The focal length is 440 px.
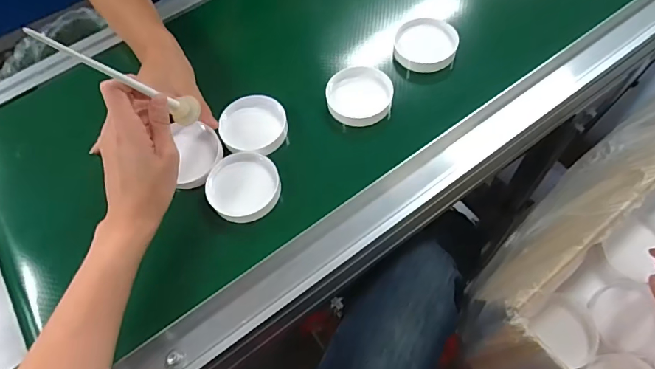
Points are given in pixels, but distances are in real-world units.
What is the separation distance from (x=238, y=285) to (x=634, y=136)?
44.4 centimetres

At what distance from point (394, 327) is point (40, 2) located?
1.925 m

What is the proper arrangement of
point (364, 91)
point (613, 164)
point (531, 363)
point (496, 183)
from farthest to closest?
point (496, 183), point (364, 91), point (613, 164), point (531, 363)

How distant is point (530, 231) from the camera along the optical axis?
1.573 feet

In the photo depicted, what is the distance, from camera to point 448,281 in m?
0.513

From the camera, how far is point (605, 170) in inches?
17.68

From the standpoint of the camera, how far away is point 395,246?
1.640 ft

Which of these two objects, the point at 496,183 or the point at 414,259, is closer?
the point at 414,259

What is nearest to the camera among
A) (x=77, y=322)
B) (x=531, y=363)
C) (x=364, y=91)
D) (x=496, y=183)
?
(x=77, y=322)

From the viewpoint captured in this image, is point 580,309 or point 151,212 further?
point 580,309

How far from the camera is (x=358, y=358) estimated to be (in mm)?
478

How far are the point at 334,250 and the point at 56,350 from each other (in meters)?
0.248

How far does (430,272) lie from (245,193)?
0.751 ft

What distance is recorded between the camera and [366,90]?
0.529 meters

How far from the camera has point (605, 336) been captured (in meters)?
0.465

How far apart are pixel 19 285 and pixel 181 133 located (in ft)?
0.768

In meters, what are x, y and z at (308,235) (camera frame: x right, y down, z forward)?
(-0.019, 0.052, 0.445)

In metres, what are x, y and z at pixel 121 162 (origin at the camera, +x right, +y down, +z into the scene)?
(-0.183, -0.019, 0.387)

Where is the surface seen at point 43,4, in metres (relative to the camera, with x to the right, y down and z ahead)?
(-1.120, -0.709, 1.723)

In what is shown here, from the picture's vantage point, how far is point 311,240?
445mm

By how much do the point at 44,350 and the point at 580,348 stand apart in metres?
0.509

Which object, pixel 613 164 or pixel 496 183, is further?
pixel 496 183

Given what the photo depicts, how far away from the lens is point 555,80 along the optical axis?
52.9 cm
